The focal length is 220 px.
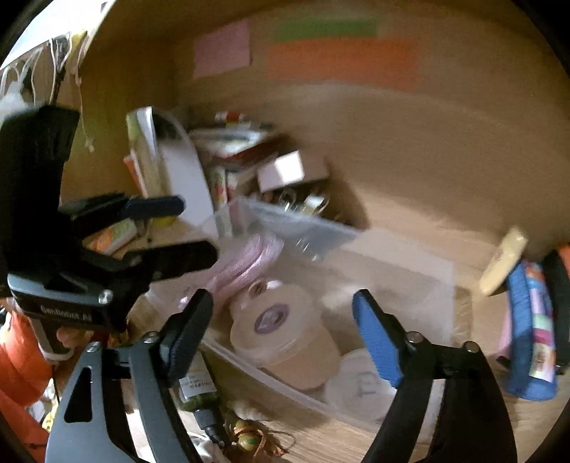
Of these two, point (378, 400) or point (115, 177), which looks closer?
point (378, 400)

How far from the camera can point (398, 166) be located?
0.24 metres

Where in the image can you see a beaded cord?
(249, 438)

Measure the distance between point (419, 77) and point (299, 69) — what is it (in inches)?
6.13

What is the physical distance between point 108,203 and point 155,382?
145mm

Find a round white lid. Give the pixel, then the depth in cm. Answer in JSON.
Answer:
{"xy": [359, 384], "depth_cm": 13.3}

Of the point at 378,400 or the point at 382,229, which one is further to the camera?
the point at 382,229

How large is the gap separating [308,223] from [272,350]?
0.472ft

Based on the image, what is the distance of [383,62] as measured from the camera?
173mm

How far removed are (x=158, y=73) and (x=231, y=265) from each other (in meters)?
0.45

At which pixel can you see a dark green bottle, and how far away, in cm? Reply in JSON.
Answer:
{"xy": [200, 392], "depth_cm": 12.9}

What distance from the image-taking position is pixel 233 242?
279 millimetres

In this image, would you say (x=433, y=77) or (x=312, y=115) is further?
(x=312, y=115)

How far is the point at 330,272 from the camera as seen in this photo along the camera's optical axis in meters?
0.26

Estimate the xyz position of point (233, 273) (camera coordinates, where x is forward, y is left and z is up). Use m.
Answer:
(0.197, 0.044, -0.033)

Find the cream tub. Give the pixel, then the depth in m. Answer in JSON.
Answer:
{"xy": [285, 335], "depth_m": 0.123}

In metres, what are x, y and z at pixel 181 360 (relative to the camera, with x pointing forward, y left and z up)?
(0.067, 0.037, -0.046)

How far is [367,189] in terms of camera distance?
11.30 inches

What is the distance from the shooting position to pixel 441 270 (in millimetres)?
169

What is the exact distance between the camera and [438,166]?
0.21 m

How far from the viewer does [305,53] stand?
21.4cm
